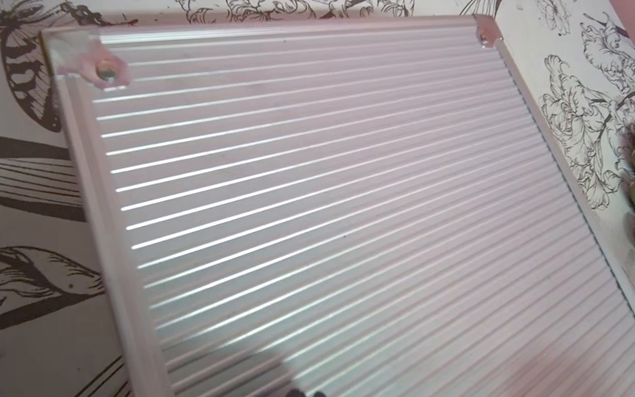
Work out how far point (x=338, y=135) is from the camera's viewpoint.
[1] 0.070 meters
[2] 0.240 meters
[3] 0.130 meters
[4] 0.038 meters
3
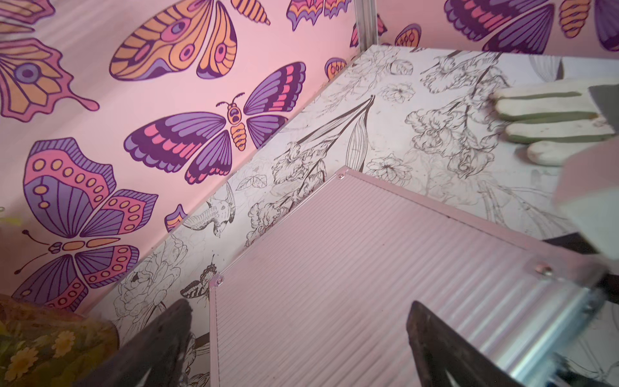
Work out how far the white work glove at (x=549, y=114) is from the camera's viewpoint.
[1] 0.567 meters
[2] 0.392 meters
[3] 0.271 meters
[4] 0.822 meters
3
